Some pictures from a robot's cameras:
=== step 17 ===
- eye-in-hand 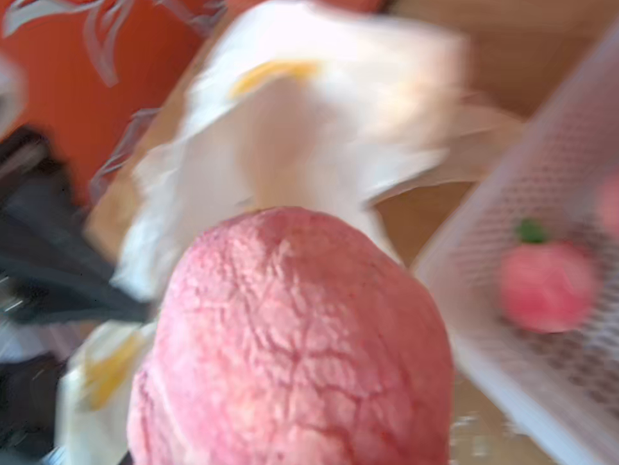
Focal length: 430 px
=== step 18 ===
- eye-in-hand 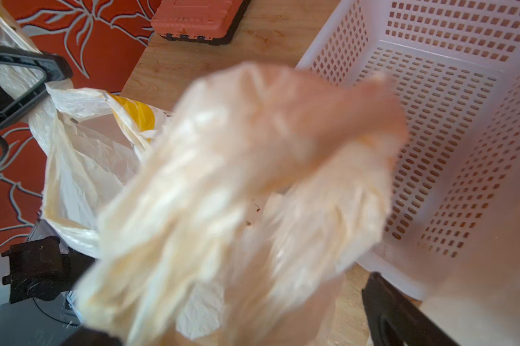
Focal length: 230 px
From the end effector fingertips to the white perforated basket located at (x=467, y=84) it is 41.1 centimeters.
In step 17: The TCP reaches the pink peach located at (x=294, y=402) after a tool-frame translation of 0.1 centimeters to the right, 3.7 centimeters up and 1.8 centimeters back.
